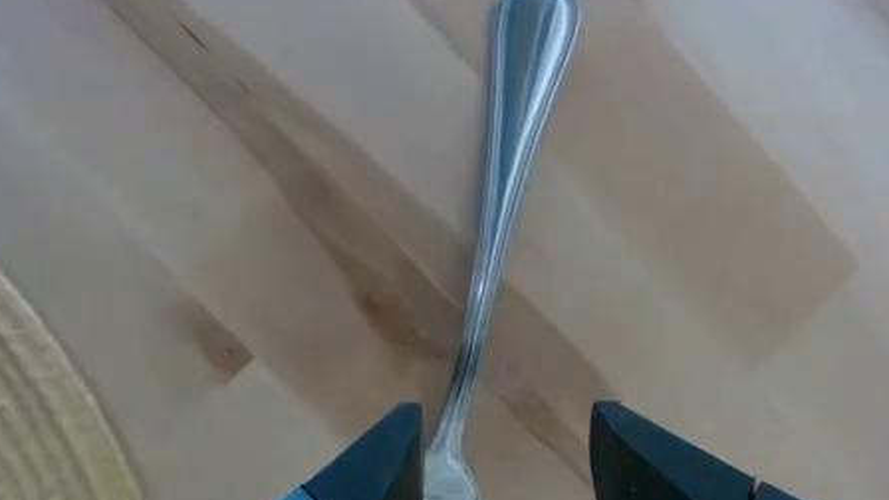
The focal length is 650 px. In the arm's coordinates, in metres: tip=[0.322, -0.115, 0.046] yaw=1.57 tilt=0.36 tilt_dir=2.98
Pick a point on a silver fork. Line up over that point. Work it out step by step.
Silver fork: pixel (473, 332)
Spot straight below the gripper: (489, 401)
Offset right in the picture ≈ -0.004 m
Offset up in the picture ≈ 0.017 m
Picture right, in the arm's axes = (cos(yaw), sin(yaw)) = (cos(1.57), sin(1.57)) = (0.001, 1.000)
Picture up, in the arm's axes = (-sin(yaw), cos(yaw)) = (-1.000, 0.001)
Move = offset right × picture right + offset up × picture up = -0.004 × (0.001, 1.000) + 0.017 × (-1.000, 0.001) = (-0.017, -0.004) m
New position = tip + move = (0.322, -0.115) + (-0.017, -0.004) = (0.305, -0.119) m
Distance to move = √((-0.017)² + (-0.004)²) = 0.017 m
Lined up already (within 0.02 m)? 0.017 < 0.02, so yes
